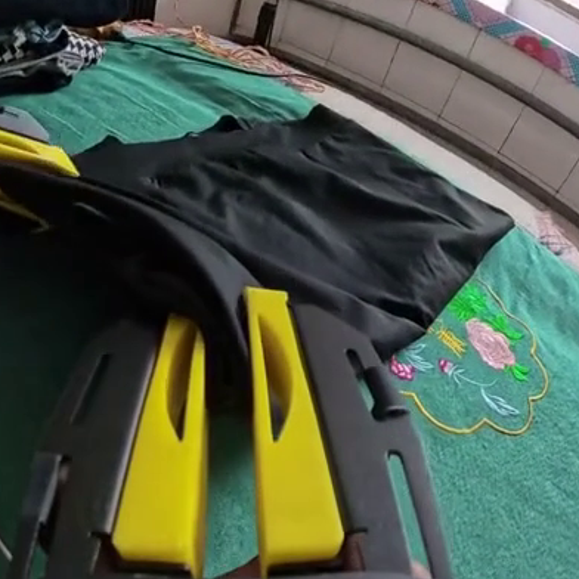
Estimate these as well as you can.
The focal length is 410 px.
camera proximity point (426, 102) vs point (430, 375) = point (430, 375)
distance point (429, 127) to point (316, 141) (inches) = 45
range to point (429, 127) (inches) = 65
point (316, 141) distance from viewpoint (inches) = 29
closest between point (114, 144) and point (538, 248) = point (114, 144)
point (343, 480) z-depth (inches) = 3
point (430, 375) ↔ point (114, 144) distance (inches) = 21
